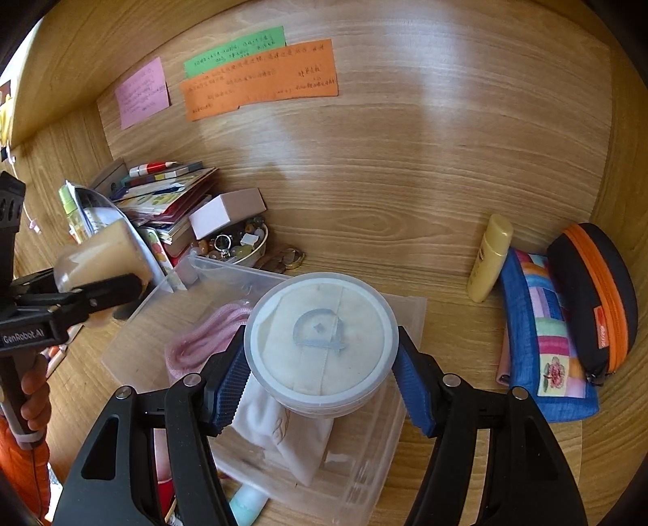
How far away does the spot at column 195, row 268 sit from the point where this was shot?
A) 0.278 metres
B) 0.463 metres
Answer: A
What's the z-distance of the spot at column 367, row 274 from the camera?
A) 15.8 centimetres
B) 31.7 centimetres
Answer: B
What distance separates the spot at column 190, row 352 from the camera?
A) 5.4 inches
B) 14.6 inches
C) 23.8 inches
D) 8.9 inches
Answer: D
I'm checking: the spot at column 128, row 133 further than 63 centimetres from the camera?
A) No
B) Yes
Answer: A
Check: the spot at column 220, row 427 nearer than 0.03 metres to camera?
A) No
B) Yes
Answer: A
